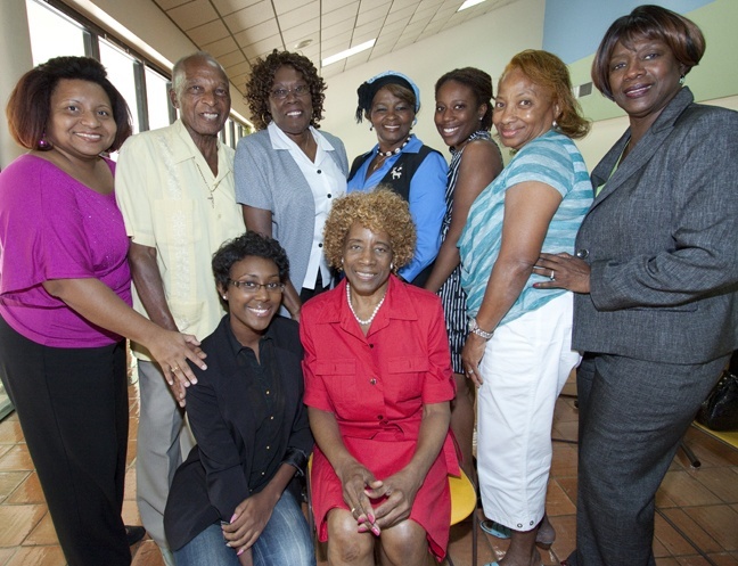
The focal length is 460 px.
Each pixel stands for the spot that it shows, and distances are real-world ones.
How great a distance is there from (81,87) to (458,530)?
2.47m

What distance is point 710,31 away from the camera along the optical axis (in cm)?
399

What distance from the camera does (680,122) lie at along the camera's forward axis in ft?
4.57

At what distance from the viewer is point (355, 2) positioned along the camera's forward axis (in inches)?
264

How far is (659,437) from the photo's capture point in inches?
58.9

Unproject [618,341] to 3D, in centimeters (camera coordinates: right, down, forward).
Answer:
(81, 19, 150)

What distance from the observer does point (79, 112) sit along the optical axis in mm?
1605

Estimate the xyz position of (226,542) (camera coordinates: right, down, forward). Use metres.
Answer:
(-0.47, 0.85, 1.52)

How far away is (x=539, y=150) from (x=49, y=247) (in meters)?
1.61

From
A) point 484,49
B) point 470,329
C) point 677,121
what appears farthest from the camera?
point 484,49

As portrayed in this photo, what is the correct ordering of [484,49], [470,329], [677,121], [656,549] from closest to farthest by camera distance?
[677,121], [470,329], [656,549], [484,49]

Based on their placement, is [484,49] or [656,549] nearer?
[656,549]

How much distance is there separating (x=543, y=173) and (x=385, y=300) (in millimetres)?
691

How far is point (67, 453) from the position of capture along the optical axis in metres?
1.65

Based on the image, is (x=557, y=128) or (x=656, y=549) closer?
(x=557, y=128)

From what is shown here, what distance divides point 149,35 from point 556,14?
230 inches

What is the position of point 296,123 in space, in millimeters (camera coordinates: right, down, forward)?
(-326, -718, 2086)

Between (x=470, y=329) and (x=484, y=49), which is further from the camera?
(x=484, y=49)

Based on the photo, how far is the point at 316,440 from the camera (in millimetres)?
1686

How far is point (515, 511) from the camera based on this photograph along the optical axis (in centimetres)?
175

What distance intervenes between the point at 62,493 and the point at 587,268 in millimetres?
2013

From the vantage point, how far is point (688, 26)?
1.41m

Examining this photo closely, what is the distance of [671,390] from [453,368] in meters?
0.85
